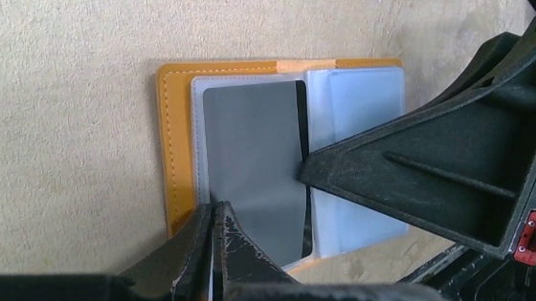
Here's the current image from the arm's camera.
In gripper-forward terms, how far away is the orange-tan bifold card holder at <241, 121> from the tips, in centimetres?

3.2

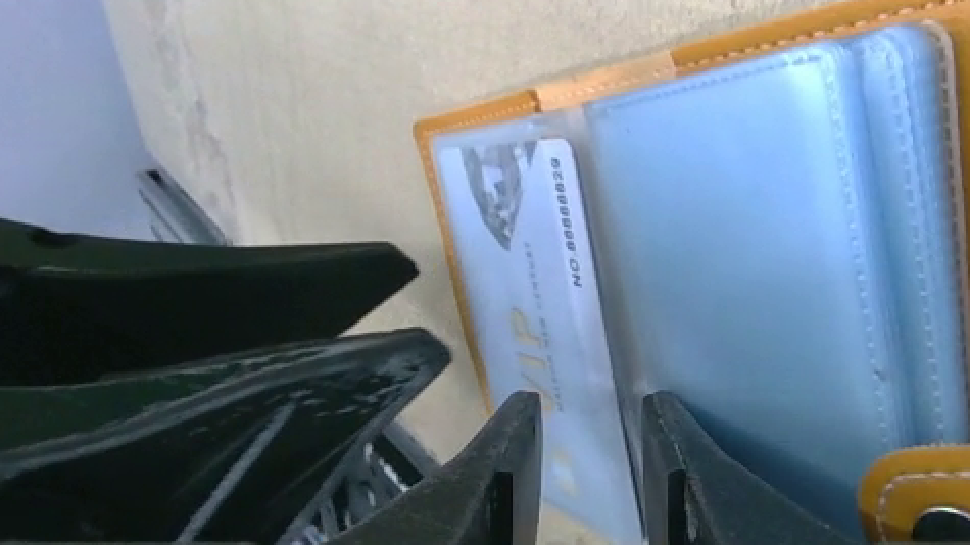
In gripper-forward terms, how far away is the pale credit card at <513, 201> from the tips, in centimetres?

3.9

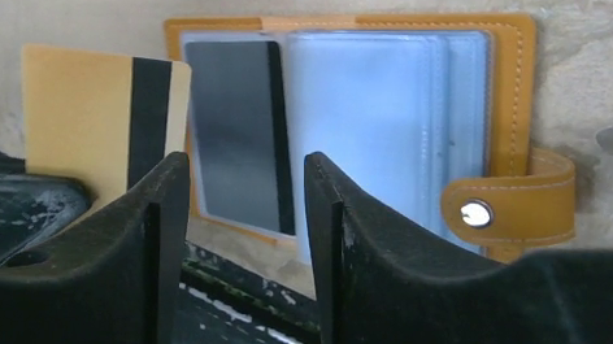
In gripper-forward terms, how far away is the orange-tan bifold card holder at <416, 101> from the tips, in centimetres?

2.4

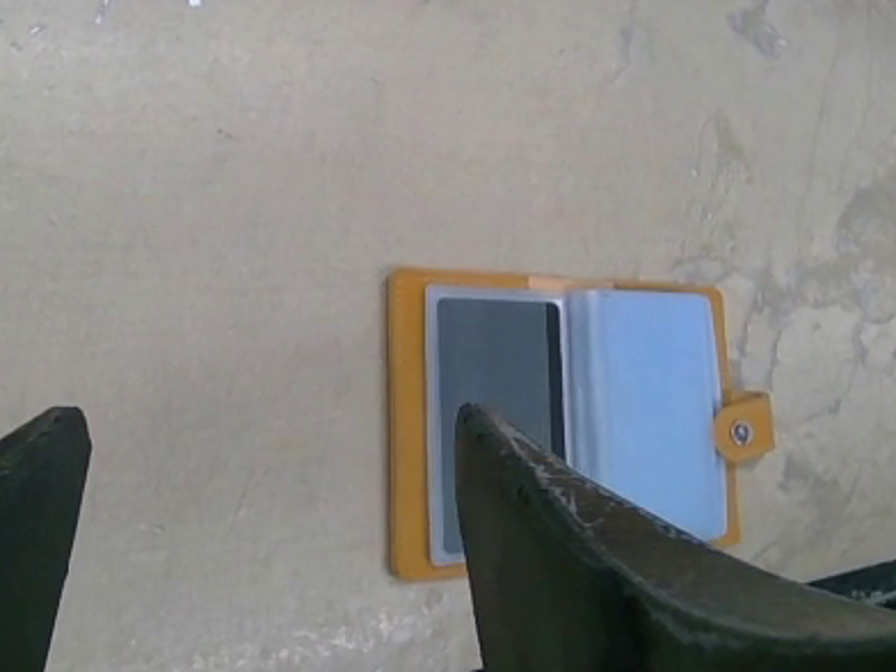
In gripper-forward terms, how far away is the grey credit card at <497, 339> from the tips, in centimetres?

11.3

